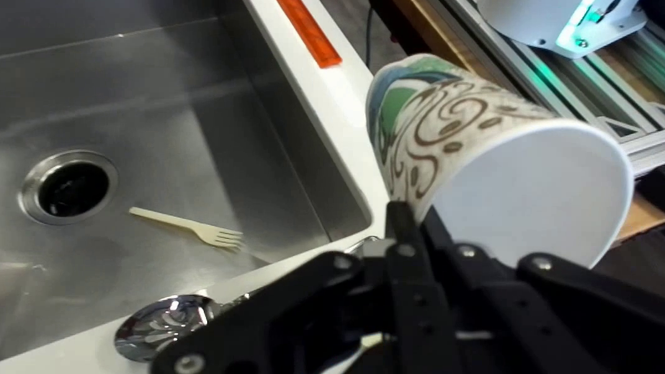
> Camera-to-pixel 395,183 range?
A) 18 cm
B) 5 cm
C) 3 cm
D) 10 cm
A) 18 cm
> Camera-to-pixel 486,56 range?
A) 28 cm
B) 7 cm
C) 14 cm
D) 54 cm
D) 54 cm
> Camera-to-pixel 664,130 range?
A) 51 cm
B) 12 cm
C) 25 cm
A) 51 cm
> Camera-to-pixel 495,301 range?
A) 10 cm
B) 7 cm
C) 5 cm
A) 10 cm
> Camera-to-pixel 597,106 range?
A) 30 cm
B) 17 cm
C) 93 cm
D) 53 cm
D) 53 cm
